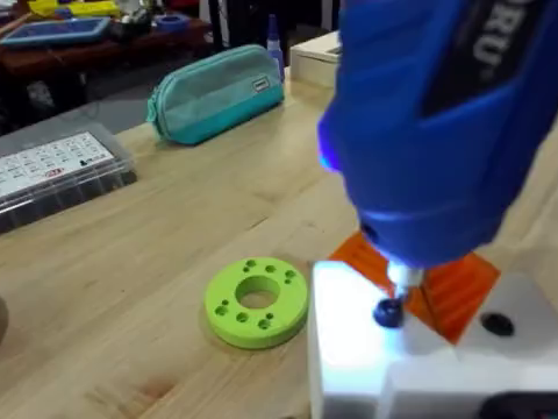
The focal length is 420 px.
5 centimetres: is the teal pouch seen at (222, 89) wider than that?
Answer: Yes.
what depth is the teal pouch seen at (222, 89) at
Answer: It's about 63.5 centimetres away.
